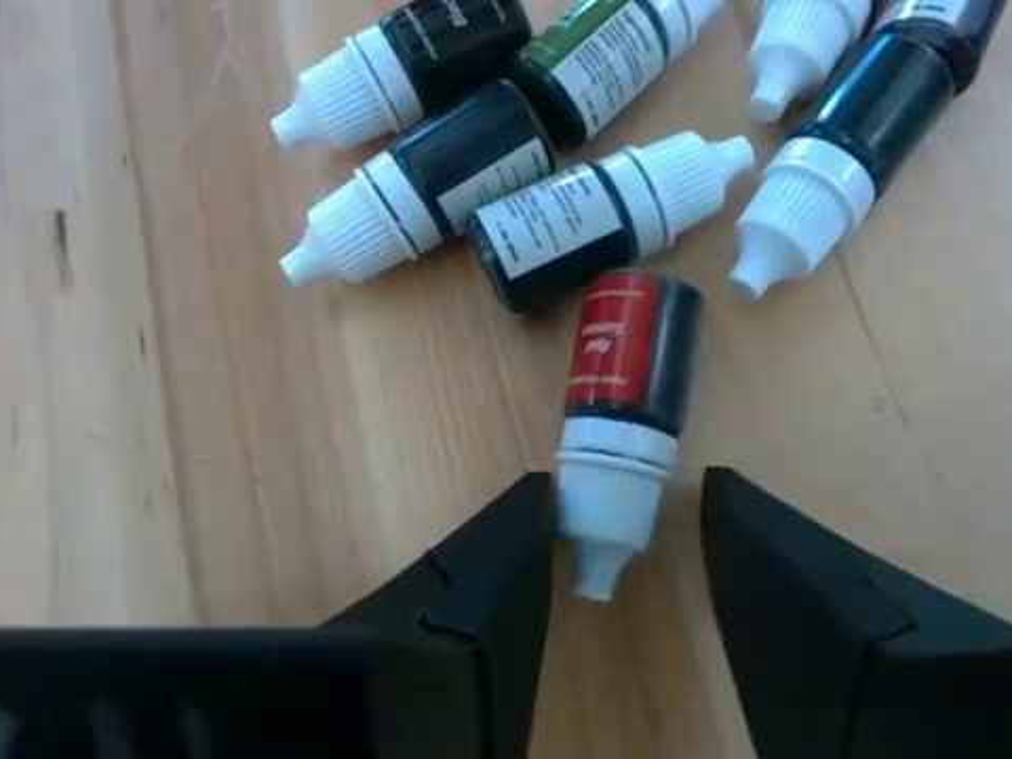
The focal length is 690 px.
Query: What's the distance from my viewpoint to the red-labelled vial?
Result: Estimated at 98mm.
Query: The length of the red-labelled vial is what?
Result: Around 49mm, longest side.
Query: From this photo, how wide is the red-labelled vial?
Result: Something like 17mm.
